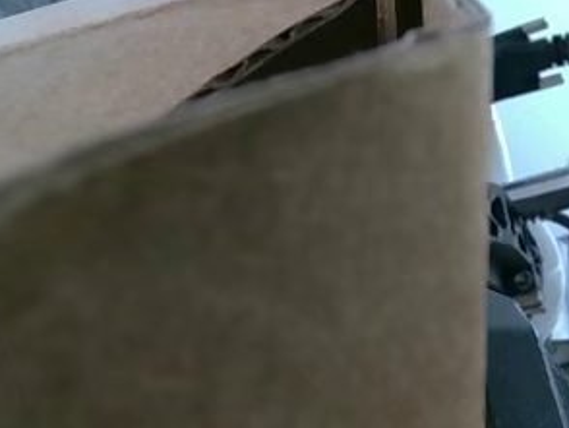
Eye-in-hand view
The z-distance from the camera to the point at (293, 181) is two inches.
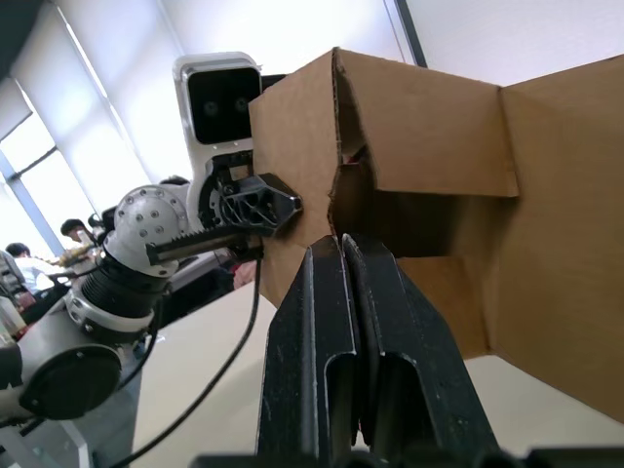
The z-distance from the camera to the point at (93, 294) is eleven inches.
